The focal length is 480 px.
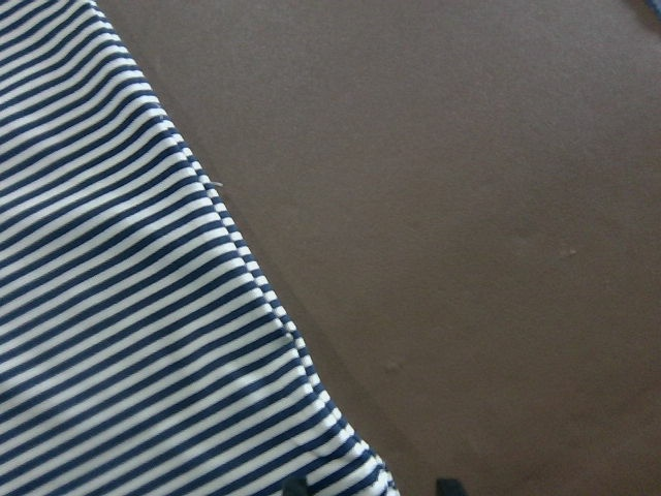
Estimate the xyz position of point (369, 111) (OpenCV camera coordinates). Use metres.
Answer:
(0.014, -0.051, 0.181)

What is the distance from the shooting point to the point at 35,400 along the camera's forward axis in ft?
0.533

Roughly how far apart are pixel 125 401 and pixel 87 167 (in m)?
0.087

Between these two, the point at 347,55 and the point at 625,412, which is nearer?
the point at 625,412

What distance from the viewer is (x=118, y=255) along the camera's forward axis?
0.566 ft

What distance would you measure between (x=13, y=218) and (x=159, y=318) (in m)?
0.068

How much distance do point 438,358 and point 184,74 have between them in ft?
0.468

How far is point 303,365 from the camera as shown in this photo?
0.529ft

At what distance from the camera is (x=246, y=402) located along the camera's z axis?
16.0cm

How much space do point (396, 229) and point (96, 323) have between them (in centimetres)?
11.1

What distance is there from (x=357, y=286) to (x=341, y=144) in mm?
54

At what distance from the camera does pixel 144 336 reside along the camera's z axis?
0.543 ft

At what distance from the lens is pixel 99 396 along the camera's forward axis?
16.2cm

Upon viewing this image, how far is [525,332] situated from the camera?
0.537 feet

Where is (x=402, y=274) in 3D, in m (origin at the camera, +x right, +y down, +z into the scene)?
(0.025, 0.010, 0.169)

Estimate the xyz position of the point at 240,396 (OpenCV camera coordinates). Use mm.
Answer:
(-31, 50, 160)

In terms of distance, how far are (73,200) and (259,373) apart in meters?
0.093

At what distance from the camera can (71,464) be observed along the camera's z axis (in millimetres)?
158

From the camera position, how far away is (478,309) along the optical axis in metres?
0.166
